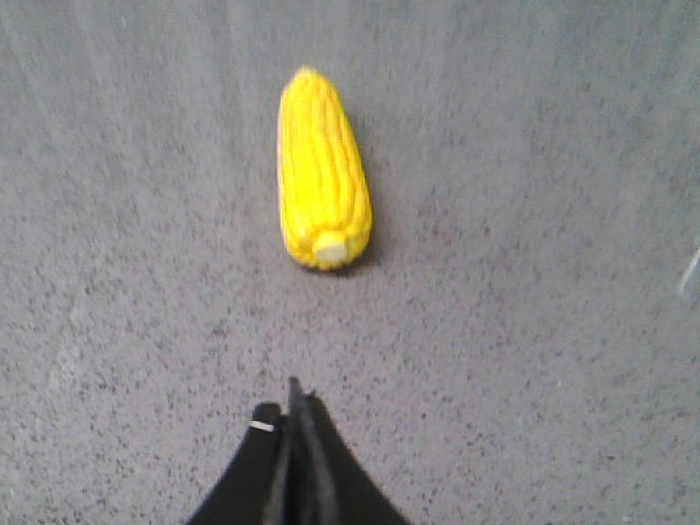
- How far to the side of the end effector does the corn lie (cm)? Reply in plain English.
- 1.9 centimeters right, approximately.
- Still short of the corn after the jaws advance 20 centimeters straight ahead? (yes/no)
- yes
